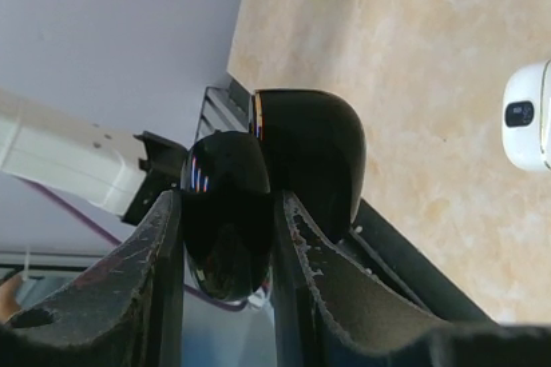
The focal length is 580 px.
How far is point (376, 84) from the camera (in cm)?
43.5
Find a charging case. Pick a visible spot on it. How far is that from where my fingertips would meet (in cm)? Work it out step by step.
Where the fingertips would meet: at (233, 201), depth: about 14.9 cm
Charging case: at (550, 118), depth: about 25.7 cm
Forward = object depth - fingertip depth = 25.7 - 14.9 = 10.8 cm
Right of the fingertips: about 13.9 cm
Down from the fingertips: about -2.2 cm
Total distance = sqrt(forward^2 + right^2 + down^2) = sqrt(10.8^2 + 13.9^2 + (-2.2)^2) = 17.7 cm
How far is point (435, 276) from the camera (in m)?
0.353
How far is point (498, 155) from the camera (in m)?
0.316
